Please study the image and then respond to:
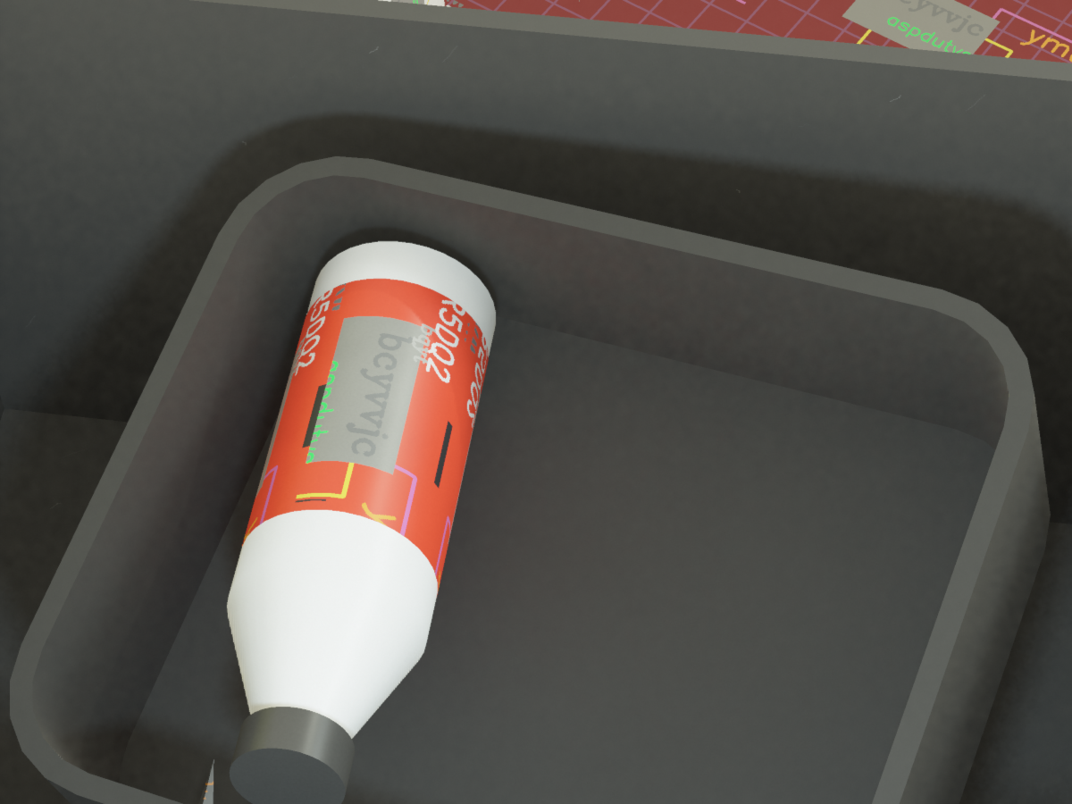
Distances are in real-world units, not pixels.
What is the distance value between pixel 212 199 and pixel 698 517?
0.195m

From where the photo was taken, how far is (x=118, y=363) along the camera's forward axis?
0.998 m

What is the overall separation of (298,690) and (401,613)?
36 millimetres

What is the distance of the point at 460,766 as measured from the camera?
0.813 metres

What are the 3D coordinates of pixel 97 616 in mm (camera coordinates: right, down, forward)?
(-120, 59, 803)

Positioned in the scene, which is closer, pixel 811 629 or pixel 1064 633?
pixel 811 629

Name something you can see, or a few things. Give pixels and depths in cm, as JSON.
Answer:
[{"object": "bottle", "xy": [354, 511], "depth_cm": 77.0}]

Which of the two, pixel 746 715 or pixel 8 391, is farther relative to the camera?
pixel 8 391

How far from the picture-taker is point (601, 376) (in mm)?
862

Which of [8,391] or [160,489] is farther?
[8,391]

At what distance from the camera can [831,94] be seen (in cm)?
83.6

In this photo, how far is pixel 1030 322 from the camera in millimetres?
906

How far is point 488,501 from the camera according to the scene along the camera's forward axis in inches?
33.47

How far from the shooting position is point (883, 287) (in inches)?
30.56

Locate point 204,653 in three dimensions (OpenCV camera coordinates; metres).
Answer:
(-0.096, 0.073, 0.847)

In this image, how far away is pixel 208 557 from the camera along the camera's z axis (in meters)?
0.858

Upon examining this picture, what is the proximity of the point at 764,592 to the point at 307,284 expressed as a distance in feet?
0.546

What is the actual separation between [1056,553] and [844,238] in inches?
6.33
